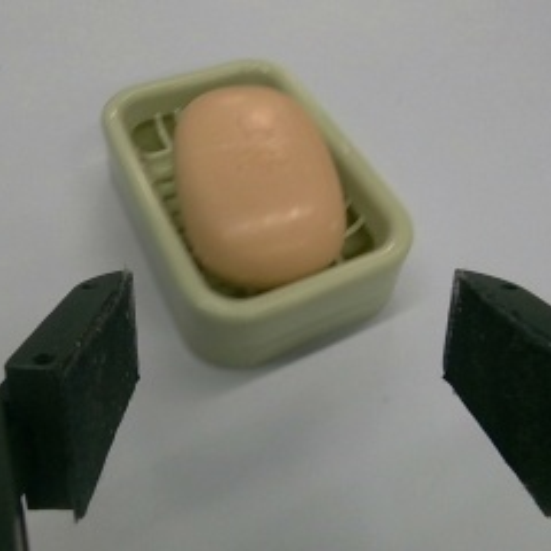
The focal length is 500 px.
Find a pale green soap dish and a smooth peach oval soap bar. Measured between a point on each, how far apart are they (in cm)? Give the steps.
Pale green soap dish: pixel (239, 327), depth ≈ 15.3 cm
Smooth peach oval soap bar: pixel (260, 196), depth ≈ 16.4 cm
Difference in the image plane ≈ 4.3 cm
Depth difference = 16.4 − 15.3 = 1.1 cm
Distance = √(difference in the image plane² + depth difference²) = √(4.3² + 1.1²) = 4.4 cm
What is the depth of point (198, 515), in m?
0.146
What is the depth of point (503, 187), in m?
0.226
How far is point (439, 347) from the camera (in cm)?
18.0
